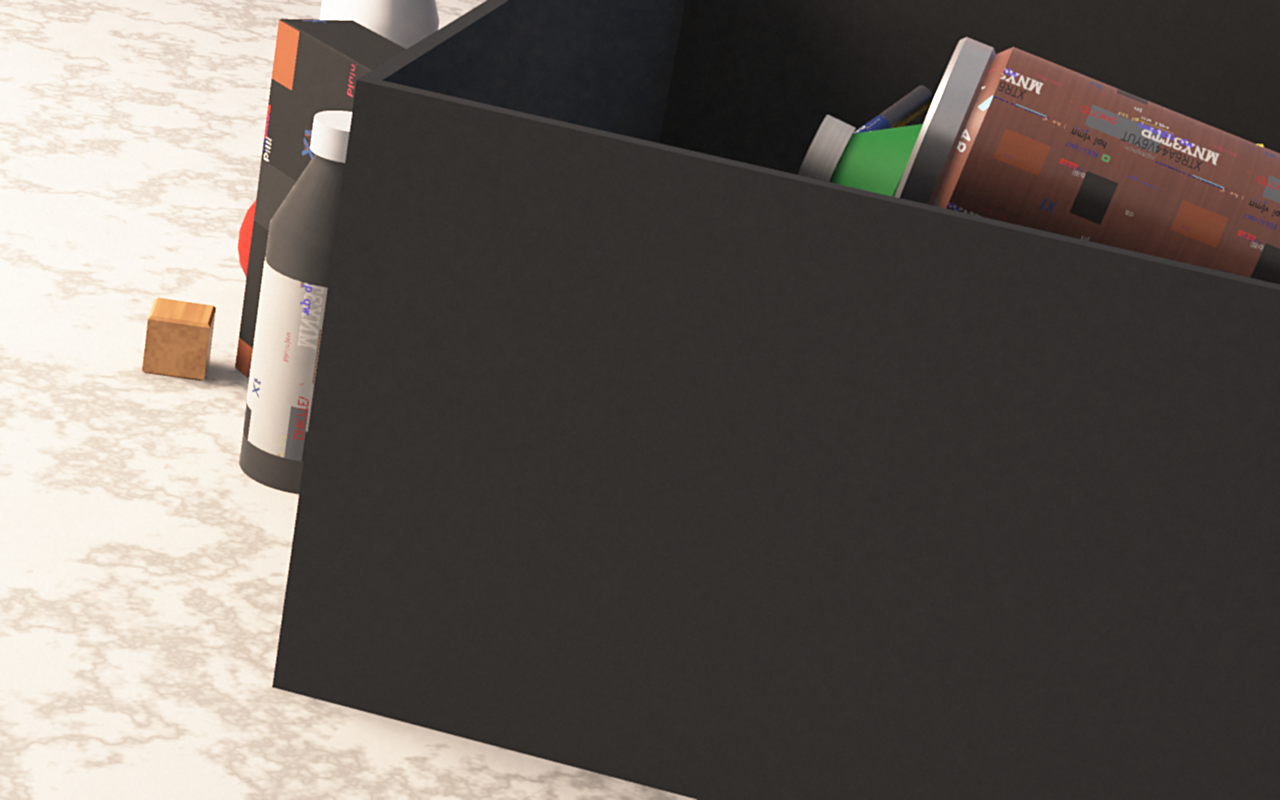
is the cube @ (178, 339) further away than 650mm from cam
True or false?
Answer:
True.
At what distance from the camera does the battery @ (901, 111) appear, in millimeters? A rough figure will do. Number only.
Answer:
1104
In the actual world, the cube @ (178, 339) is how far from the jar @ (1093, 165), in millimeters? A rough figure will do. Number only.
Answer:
426
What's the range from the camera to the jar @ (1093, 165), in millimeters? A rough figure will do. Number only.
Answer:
913
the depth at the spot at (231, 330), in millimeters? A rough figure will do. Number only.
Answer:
1181
